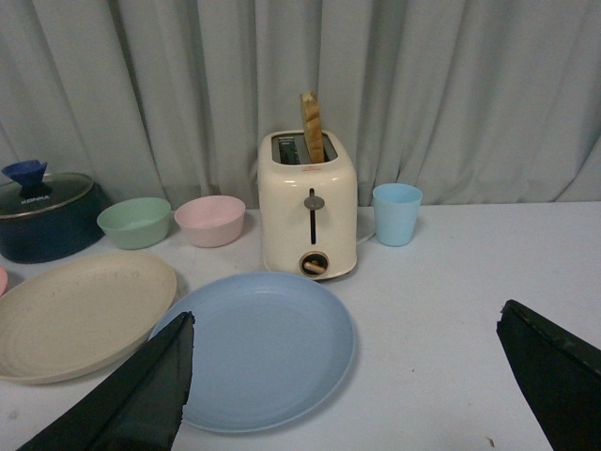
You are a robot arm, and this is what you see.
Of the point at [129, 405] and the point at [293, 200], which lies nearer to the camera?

point at [129, 405]

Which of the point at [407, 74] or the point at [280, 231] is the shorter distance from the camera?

point at [280, 231]

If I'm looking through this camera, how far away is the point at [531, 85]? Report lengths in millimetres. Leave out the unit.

577

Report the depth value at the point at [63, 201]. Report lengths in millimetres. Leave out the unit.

567

